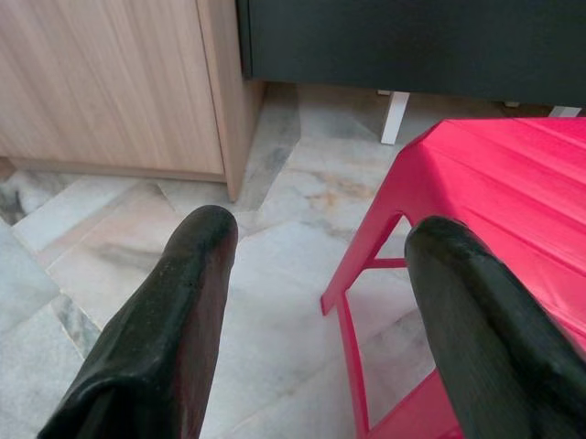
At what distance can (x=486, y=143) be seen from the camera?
0.33 metres

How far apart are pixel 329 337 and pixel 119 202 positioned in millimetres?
548

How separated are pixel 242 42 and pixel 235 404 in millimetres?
650

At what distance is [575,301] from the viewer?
23.1cm

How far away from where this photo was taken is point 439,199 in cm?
30.0

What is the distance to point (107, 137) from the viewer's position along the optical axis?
2.370ft

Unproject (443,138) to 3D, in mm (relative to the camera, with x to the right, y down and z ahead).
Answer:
(136, -73, 338)

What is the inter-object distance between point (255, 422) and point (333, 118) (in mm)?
787

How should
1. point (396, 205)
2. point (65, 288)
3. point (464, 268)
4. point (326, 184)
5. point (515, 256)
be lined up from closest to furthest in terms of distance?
point (464, 268) < point (515, 256) < point (396, 205) < point (65, 288) < point (326, 184)

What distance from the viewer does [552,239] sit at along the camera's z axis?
25.9cm

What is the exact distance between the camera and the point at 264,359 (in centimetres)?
62.9

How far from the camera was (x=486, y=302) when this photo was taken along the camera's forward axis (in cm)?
6.6

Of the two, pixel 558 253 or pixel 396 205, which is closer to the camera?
pixel 558 253

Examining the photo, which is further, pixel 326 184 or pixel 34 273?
pixel 326 184

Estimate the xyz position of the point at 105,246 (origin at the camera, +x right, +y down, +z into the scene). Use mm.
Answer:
(-392, 59, 758)

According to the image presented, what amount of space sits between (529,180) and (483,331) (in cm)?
28.9

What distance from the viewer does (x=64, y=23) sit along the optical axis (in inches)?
21.54

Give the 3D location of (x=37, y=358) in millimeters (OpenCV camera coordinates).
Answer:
(-436, 238, 615)

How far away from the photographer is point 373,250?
0.45 meters

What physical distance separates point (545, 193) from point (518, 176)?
2.4 cm

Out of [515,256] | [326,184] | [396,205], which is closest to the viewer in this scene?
[515,256]

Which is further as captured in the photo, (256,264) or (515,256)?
(256,264)

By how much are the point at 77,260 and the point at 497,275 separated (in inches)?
32.40
